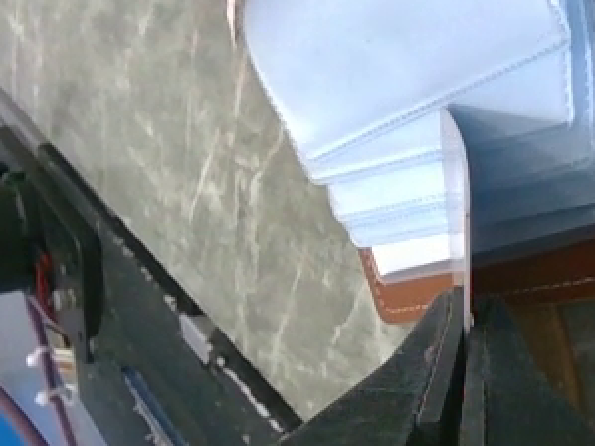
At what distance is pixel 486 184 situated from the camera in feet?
0.493

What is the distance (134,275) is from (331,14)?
25.0 cm

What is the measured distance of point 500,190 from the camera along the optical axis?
0.484 ft

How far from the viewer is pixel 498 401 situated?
3.64 inches

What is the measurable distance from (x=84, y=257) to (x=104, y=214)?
0.026 metres

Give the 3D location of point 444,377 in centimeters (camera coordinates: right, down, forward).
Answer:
(1.7, 1.8, 10.1)

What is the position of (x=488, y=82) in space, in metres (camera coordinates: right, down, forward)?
(0.033, -0.024, 0.146)

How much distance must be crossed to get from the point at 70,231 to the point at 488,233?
0.334m

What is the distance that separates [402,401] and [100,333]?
1.268ft

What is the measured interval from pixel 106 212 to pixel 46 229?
75mm

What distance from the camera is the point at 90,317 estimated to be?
18.16 inches

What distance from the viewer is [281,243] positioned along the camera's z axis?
0.265 m

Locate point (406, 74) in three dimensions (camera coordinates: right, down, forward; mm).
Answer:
(21, -28, 163)

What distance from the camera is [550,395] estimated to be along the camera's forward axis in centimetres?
9.3

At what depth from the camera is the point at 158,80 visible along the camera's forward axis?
13.41 inches

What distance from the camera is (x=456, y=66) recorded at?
0.496 feet

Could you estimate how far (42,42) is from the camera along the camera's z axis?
1.626 feet

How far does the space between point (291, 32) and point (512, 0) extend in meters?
0.065
